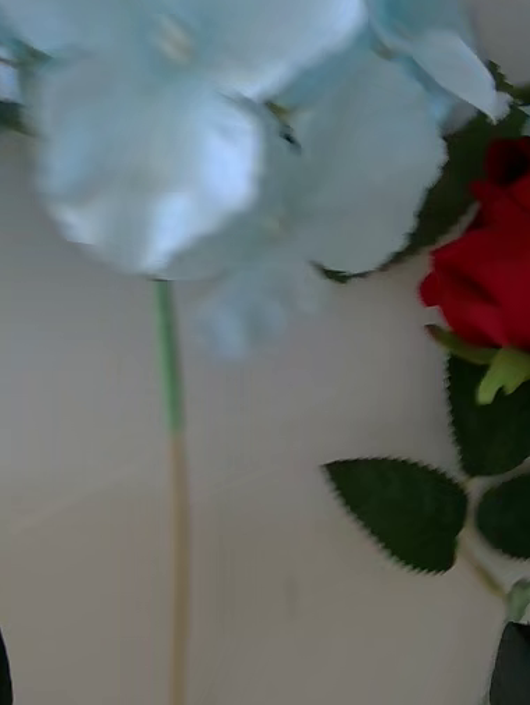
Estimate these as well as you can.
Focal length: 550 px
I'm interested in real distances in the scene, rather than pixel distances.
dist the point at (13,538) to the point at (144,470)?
5.1 centimeters
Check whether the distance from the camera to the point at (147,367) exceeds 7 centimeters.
yes
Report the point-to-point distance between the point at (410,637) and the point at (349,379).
10.0 centimeters
